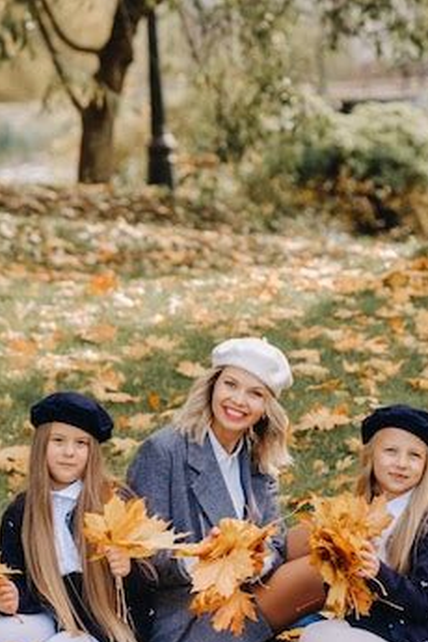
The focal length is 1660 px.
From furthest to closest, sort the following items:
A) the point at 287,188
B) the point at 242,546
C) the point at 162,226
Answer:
the point at 287,188, the point at 162,226, the point at 242,546

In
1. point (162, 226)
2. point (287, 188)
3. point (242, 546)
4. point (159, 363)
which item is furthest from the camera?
point (287, 188)

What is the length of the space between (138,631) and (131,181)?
16.2m

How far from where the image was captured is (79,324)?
9.21m

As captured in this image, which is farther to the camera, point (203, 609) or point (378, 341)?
point (378, 341)

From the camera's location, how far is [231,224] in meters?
16.3

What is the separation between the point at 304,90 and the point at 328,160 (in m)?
1.93

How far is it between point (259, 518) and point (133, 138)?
17812 millimetres

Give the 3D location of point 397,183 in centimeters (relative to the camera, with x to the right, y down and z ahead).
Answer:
(206, -155, 1857)

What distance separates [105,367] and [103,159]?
1004 centimetres

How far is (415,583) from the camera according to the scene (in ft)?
15.0

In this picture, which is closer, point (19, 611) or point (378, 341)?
point (19, 611)

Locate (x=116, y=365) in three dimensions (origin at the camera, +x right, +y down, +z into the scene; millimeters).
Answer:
(-484, 221, 8252)

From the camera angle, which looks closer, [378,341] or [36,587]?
[36,587]

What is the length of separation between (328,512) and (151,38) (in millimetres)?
12462

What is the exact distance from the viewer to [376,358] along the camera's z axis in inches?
327

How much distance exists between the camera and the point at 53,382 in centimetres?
799

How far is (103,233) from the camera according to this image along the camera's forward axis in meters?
13.5

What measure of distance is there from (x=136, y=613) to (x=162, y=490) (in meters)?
0.36

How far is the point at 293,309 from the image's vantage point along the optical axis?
9485 millimetres

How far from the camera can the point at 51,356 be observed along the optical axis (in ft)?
27.6

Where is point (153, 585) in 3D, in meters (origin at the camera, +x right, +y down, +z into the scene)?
(-0.17, 0.76, 4.81)

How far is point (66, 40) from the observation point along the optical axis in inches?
640
